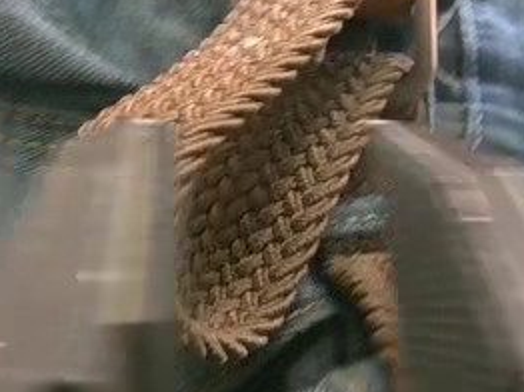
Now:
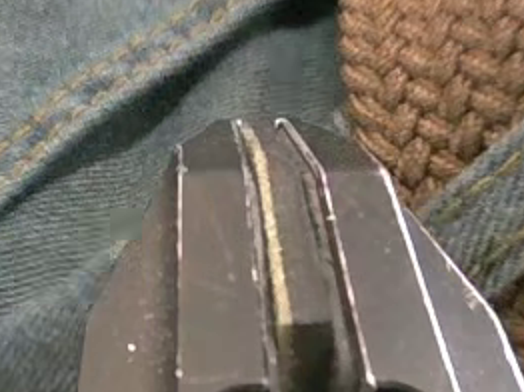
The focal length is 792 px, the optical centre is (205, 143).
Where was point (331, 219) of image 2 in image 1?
moved
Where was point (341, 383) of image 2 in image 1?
on the gripper
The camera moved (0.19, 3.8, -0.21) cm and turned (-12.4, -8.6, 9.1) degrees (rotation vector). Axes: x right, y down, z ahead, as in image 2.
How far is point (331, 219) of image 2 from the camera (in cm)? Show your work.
Same point in image 1: it moved, so can't triangulate
Depth by eye ≈ 6.6 cm
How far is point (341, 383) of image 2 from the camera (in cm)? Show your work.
Same point in image 1: it moves with the camera, so can't triangulate
Depth by eye ≈ 5.8 cm
